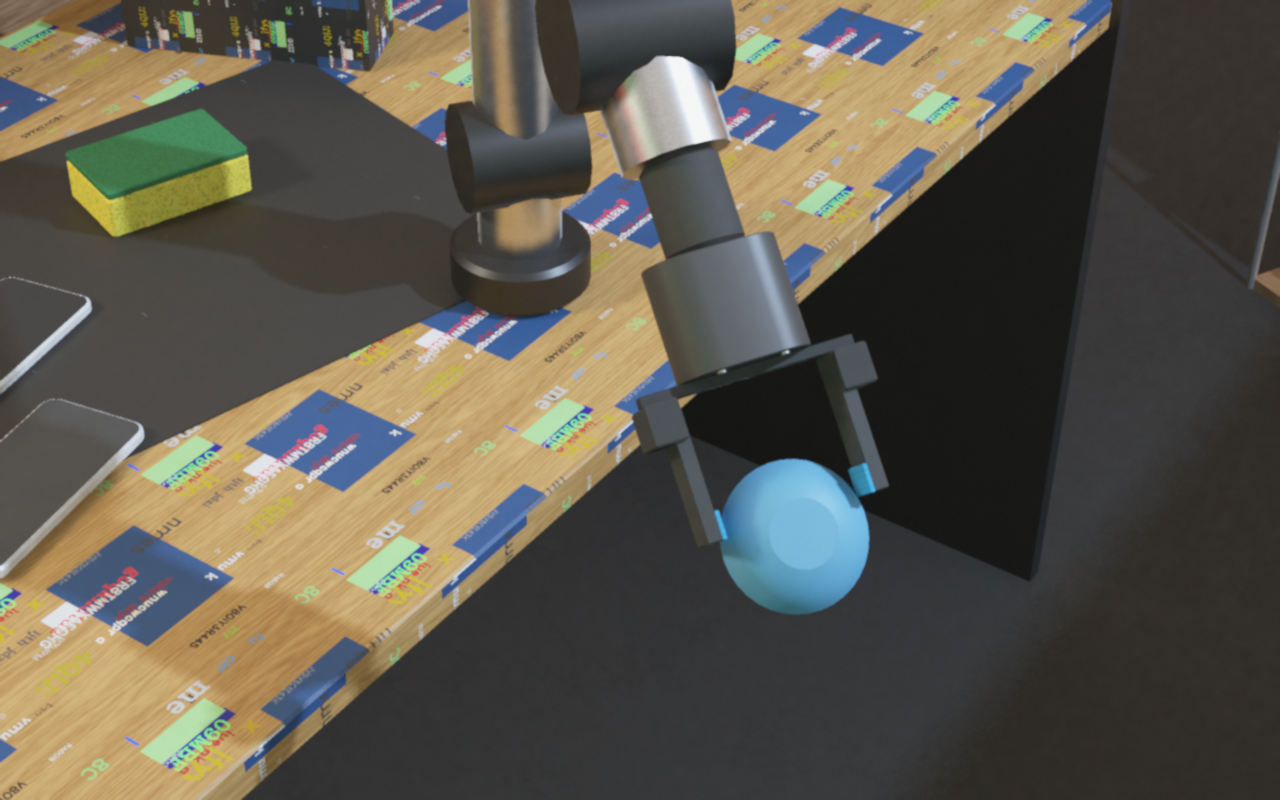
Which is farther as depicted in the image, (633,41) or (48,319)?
(48,319)

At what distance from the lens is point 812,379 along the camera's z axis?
91.89 inches

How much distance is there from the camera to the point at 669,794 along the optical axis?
205.3 cm

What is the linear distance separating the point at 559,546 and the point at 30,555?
107.7cm

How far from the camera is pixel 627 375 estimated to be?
144.7 cm

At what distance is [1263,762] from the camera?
82.44 inches

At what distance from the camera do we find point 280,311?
4.919ft

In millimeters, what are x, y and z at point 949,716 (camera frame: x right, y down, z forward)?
(306, 313, 2139)

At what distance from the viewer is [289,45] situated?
1.776 metres

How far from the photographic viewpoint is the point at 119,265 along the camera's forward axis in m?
1.542

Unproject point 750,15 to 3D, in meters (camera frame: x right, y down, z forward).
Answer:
(0.095, -0.331, 1.864)

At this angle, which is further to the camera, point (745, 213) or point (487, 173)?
point (745, 213)

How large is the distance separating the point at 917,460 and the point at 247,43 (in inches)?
34.85

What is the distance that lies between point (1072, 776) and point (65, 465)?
110.9cm

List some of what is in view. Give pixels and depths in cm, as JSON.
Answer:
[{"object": "bowl", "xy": [794, 536], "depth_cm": 106.7}]

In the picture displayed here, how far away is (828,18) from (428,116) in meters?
0.374

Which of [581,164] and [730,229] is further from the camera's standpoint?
[581,164]

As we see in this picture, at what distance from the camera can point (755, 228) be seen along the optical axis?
5.230 feet
